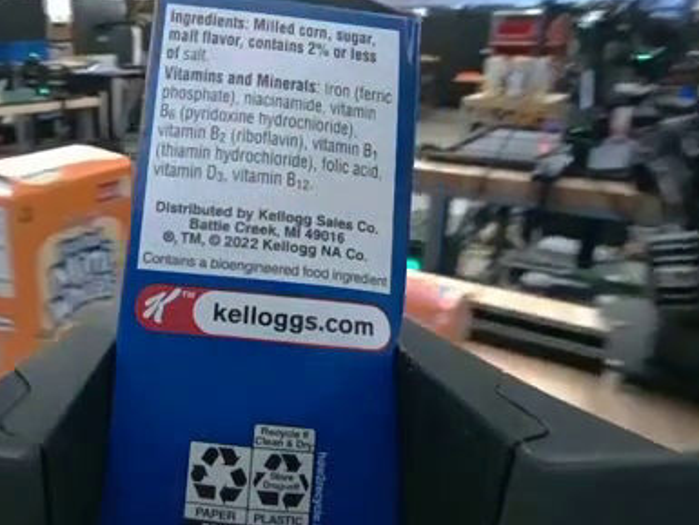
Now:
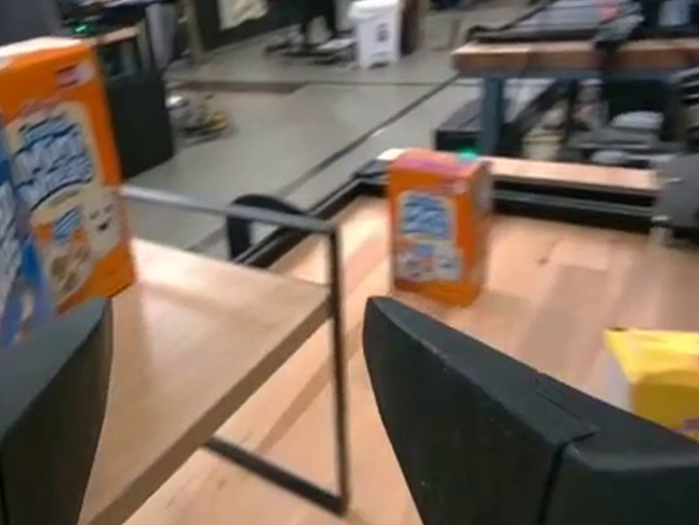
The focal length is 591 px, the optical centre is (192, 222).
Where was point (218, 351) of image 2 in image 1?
hidden
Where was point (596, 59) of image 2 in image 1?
[533, 190]
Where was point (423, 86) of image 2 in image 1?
hidden
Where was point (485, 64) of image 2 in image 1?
[436, 181]
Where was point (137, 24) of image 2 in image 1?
[100, 95]
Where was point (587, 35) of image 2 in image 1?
[525, 167]
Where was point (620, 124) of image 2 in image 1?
[543, 247]
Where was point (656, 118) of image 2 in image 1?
[575, 245]
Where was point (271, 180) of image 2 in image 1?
hidden
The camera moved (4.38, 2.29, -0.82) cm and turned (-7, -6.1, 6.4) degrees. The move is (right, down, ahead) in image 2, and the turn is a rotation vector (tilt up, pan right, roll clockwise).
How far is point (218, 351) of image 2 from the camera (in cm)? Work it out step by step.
Match in image 1: hidden, so can't triangulate
Depth by eye ≈ 24.6 cm
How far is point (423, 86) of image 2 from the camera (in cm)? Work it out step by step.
Match in image 1: hidden, so can't triangulate
Depth by eye ≈ 458.8 cm
